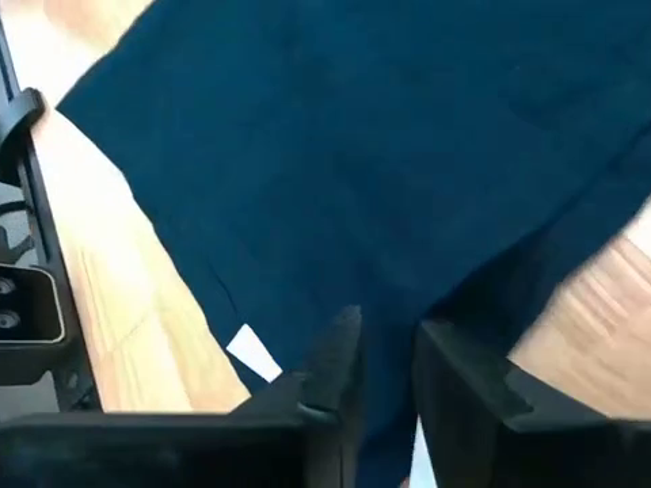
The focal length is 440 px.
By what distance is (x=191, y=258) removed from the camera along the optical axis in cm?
17.7

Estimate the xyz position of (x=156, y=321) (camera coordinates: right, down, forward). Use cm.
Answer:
(-6.8, 3.2, 18.0)

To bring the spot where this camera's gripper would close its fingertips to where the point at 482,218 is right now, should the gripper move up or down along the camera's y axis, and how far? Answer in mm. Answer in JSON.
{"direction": "up", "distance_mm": 26}

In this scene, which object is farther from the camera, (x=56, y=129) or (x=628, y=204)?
(x=56, y=129)

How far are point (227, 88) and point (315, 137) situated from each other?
57 mm

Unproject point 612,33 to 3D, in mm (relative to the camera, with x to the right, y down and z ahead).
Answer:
(75, -55, 110)

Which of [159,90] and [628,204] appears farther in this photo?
[159,90]

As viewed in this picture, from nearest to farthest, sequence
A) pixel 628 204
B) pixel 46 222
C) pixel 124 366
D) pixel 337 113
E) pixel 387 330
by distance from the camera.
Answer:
pixel 628 204, pixel 387 330, pixel 337 113, pixel 124 366, pixel 46 222

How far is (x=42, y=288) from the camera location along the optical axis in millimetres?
203

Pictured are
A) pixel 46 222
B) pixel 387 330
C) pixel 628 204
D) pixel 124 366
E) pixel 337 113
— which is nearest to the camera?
pixel 628 204

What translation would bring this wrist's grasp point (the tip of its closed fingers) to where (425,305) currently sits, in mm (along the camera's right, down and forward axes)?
(11, -3, 10)

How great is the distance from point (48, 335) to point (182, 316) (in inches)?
2.49

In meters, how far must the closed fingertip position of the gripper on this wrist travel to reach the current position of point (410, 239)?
0.03

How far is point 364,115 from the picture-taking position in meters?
0.14

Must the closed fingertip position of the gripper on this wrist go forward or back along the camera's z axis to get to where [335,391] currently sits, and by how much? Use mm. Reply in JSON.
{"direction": "back", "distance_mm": 45}

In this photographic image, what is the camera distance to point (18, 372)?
0.607 ft

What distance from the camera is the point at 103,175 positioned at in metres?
0.23

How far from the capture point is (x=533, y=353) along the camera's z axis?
10.5cm

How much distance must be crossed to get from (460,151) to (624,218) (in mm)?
45

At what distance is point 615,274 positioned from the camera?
10.0 centimetres

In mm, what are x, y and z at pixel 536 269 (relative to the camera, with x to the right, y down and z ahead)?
(53, 6, 107)

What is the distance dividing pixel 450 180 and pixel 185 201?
0.369 feet

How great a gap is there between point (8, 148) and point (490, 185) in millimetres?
300

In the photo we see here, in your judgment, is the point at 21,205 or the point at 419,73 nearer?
the point at 419,73

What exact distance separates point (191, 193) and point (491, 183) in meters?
0.12

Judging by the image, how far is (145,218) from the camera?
0.659 ft

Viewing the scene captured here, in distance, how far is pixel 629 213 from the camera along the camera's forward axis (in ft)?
0.33
